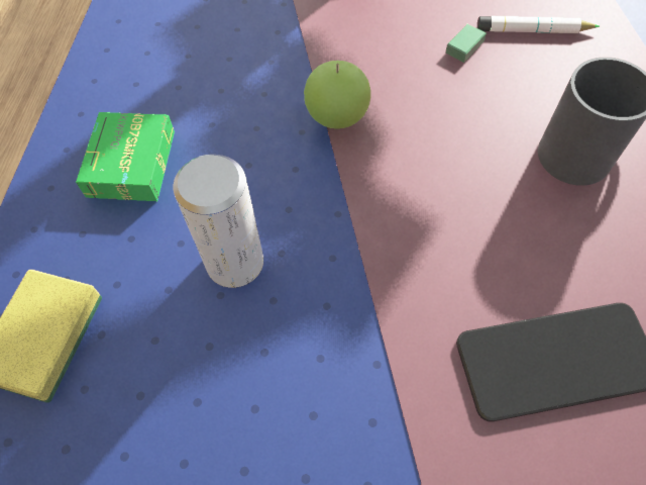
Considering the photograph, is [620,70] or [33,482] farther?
[620,70]

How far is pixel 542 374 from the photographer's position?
481 mm

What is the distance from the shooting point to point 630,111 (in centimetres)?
54.9

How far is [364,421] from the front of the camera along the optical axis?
47.5 centimetres

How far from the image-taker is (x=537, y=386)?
1.563ft

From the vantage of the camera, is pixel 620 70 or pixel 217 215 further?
pixel 620 70

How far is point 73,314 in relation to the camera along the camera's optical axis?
49.8 cm

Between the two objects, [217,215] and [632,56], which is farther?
[632,56]

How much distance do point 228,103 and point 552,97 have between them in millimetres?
348

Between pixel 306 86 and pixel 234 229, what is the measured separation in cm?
20.7

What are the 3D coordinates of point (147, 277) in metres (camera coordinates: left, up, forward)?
(0.160, -0.032, 0.541)

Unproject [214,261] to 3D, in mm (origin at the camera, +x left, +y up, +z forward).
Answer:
(89, -15, 486)

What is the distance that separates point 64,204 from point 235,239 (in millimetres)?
224

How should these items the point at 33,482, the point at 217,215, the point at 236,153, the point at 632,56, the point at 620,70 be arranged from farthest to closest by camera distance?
the point at 632,56
the point at 236,153
the point at 620,70
the point at 33,482
the point at 217,215

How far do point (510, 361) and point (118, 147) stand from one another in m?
0.413

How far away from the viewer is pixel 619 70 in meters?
0.534

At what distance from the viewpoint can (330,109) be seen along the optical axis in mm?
573

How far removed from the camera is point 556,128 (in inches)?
21.62

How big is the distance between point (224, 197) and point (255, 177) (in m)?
0.174

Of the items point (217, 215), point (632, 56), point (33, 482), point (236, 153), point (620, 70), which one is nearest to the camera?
point (217, 215)

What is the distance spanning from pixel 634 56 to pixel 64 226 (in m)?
0.634

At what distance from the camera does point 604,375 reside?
1.575ft

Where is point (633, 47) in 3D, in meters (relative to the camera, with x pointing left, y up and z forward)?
(-0.350, 0.219, 0.667)
